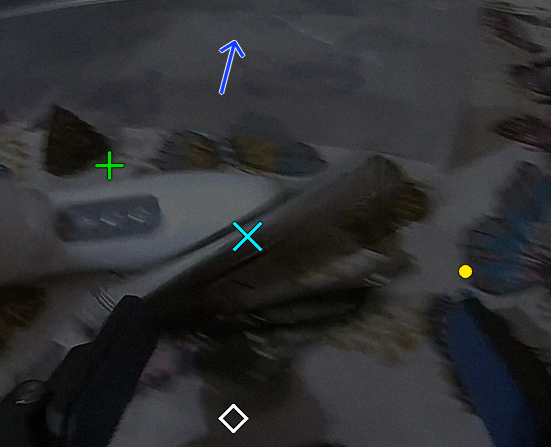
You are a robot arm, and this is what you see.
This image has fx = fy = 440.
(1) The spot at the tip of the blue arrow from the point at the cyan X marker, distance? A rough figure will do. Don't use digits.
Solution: three inches
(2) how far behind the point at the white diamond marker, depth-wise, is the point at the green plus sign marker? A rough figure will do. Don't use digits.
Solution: three inches
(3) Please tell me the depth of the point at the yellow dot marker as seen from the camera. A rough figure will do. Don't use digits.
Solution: six inches
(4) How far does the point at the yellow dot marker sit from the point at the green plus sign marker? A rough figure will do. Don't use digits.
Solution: six inches
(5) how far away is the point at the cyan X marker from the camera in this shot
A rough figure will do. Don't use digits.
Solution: six inches
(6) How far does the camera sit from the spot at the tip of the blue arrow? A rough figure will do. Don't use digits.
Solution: six inches
